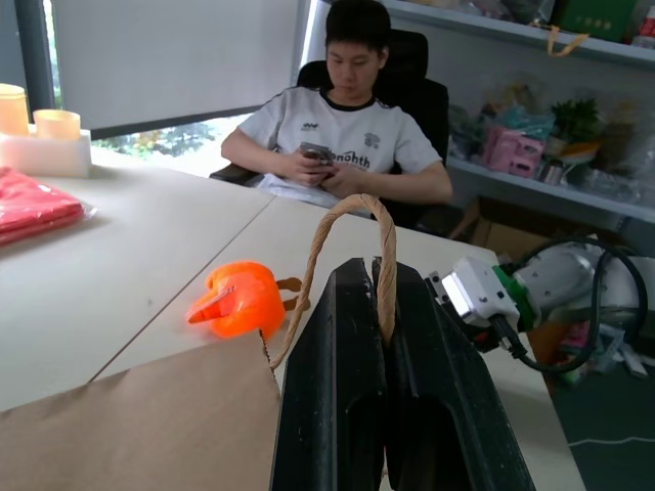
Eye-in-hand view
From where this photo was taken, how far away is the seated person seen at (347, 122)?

The depth is 110.4 cm.

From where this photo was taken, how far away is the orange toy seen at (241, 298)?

The depth is 38.0 cm.

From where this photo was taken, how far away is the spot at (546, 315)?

The depth is 33.6 cm.

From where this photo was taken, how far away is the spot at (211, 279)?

The depth is 42.1 cm.

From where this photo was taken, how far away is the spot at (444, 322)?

The depth is 7.0 cm.

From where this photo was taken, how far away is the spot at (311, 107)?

The depth is 111.6 cm.

